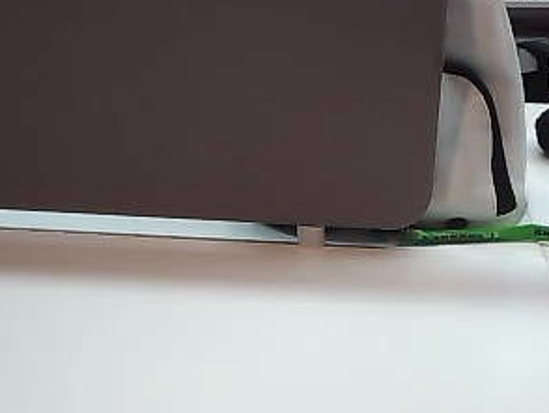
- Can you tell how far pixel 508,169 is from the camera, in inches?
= 29.8
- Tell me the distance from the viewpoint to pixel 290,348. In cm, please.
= 54.7
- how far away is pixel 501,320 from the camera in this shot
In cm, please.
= 58.9
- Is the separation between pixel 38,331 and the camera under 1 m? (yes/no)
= yes
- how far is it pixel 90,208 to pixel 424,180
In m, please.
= 0.286
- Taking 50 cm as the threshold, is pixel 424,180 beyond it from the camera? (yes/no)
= yes
